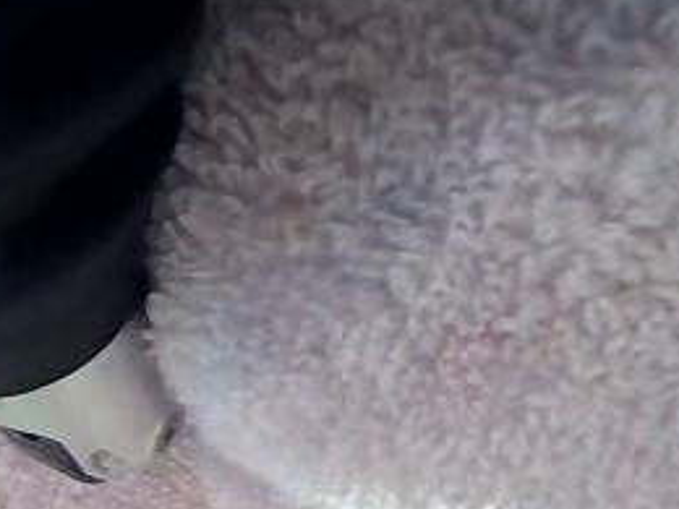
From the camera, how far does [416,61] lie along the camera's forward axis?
0.261 ft

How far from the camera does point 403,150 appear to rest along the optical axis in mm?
82

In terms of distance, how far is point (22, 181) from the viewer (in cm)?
6.5

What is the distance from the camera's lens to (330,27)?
79mm

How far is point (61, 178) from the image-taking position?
6.8cm

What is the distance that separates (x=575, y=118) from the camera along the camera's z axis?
81mm

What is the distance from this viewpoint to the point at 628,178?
8.4 cm

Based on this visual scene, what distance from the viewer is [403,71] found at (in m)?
0.080

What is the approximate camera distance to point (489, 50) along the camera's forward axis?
0.080m
